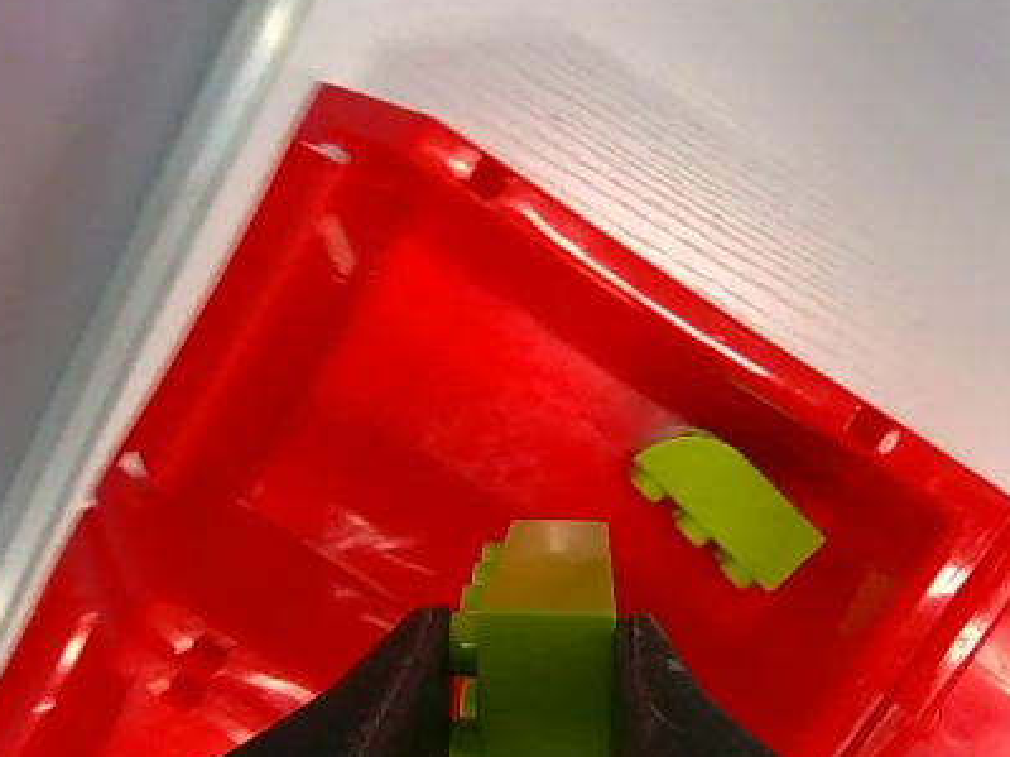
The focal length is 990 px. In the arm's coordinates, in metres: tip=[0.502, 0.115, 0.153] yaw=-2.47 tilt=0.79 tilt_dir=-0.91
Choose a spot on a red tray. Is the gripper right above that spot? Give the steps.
Red tray: at (422, 362)
Where the gripper would land: (523, 634)
Error right in the image ≈ -0.032 m
Error up in the image ≈ 0.050 m
Image right, in the arm's axes = (cos(yaw), sin(yaw)) = (cos(-2.47), sin(-2.47)) = (-0.783, -0.622)
Image up, in the arm's axes = (-sin(yaw), cos(yaw)) = (0.622, -0.783)
Move = error right * image right + error up * image up = -0.032 * (-0.783, -0.622) + 0.050 * (0.622, -0.783) = (0.056, -0.019) m
Goal = tip + move = (0.502, 0.115) + (0.056, -0.019) = (0.558, 0.096) m
Length of the move = sqrt(0.056^2 + (-0.019)^2) = 0.059 m
Lined up (within 0.02 m)? 0.059 >= 0.02, so no
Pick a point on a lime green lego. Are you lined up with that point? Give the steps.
Lime green lego: at (725, 500)
Where the gripper would land: (523, 634)
Error right in the image ≈ 0.044 m
Error up in the image ≈ 0.015 m
Image right, in the arm's axes = (cos(yaw), sin(yaw)) = (cos(-2.47), sin(-2.47)) = (-0.783, -0.622)
Image up, in the arm's axes = (-sin(yaw), cos(yaw)) = (0.622, -0.783)
Move = error right * image right + error up * image up = 0.044 * (-0.783, -0.622) + 0.015 * (0.622, -0.783) = (-0.025, -0.039) m
Goal = tip + move = (0.502, 0.115) + (-0.025, -0.039) = (0.477, 0.076) m
Length of the move = sqrt((-0.025)^2 + (-0.039)^2) = 0.046 m
Lined up (within 0.02 m)? 0.046 >= 0.02, so no
